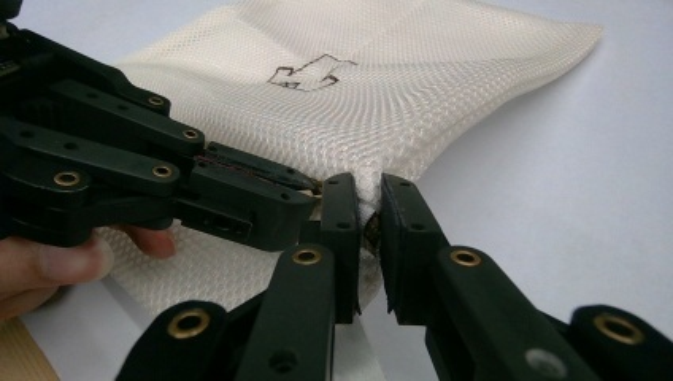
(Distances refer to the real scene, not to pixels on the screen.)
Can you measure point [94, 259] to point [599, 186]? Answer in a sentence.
My estimate is 0.228 metres.

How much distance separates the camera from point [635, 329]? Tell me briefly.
0.054 metres, roughly.

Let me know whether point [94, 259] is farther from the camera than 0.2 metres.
Nope

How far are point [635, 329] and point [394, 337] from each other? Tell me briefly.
Just about 0.096 metres.

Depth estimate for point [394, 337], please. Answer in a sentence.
That's 0.139 metres.

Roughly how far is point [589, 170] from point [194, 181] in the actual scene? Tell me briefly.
Roughly 0.200 metres.

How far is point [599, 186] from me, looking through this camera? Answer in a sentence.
It's roughly 0.180 metres from the lens.

